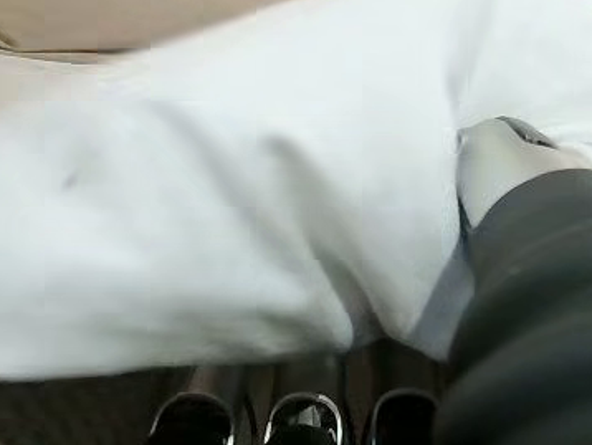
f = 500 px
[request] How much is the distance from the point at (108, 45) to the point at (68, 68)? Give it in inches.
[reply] 3.0
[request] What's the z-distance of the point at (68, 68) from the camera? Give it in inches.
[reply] 26.2
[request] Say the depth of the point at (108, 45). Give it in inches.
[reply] 28.3
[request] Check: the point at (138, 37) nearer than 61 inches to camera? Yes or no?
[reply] Yes.
